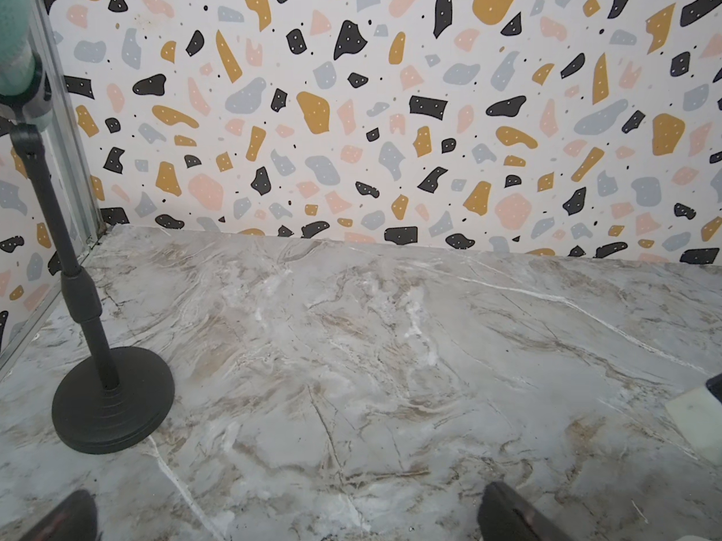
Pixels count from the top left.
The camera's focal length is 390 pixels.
The spot at pixel (525, 225) vs the spot at pixel (236, 9): how much deeper into the scene is the first? by 8.9 inches
For this image, is the spot at pixel (647, 207) less than 10 inches away from the camera? (Y/N) N
I want to know how far the spot at pixel (474, 404) is from the camera. Depth: 17.3 inches.
The spot at pixel (227, 166) or the spot at pixel (228, 521), which one's closer? The spot at pixel (228, 521) is the nearer one.
how far away is the spot at pixel (609, 158) from the camera in this shot That's 26.2 inches.
